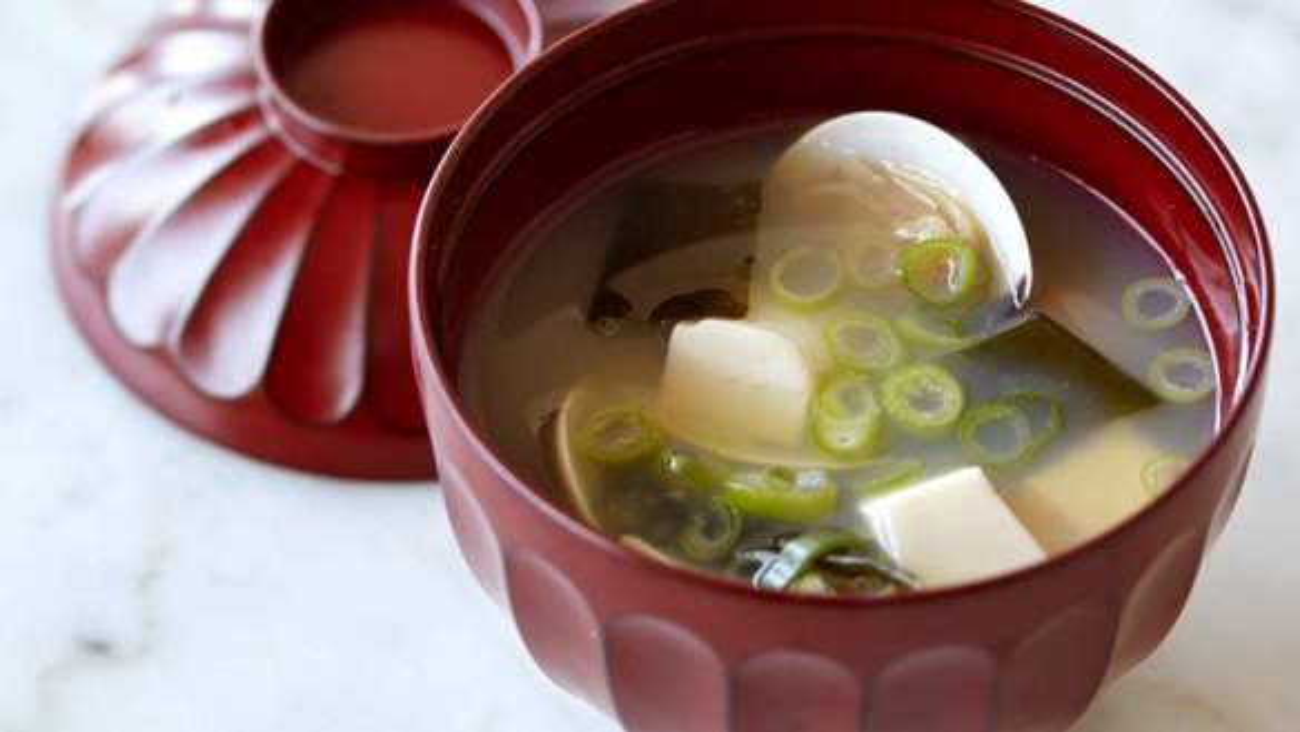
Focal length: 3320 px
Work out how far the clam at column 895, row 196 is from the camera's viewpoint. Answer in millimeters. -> About 459 mm.
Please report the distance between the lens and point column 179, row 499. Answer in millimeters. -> The depth is 480 mm.
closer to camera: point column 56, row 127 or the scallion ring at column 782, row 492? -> The scallion ring at column 782, row 492, I think.
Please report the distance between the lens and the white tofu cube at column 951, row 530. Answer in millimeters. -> Roughly 406 mm from the viewpoint.
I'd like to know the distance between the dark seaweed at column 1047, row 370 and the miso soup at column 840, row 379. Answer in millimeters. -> My estimate is 27 mm.
